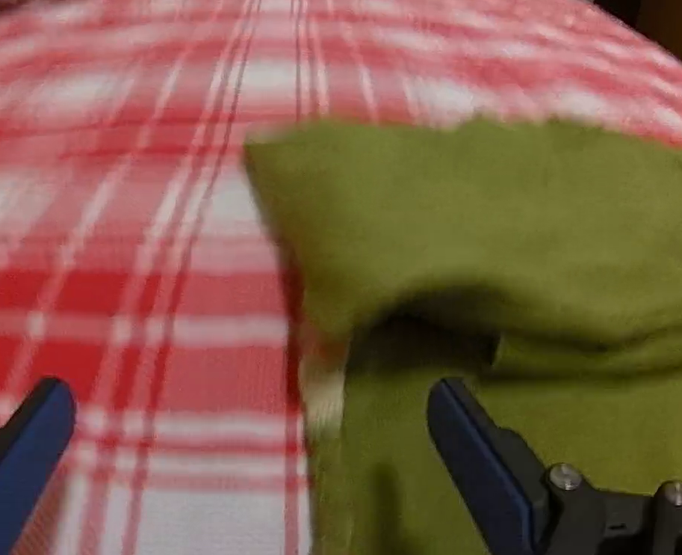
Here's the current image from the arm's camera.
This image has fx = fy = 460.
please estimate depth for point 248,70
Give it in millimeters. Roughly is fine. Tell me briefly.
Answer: Approximately 349 mm.
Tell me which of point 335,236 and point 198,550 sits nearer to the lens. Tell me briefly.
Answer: Going with point 198,550.
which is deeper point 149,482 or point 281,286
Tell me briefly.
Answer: My answer is point 281,286.
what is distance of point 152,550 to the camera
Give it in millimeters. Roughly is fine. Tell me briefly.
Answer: That's 107 mm.
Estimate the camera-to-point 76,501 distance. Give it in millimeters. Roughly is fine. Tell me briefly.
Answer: Approximately 111 mm.
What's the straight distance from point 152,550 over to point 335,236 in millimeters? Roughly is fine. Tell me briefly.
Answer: Estimated: 130 mm.
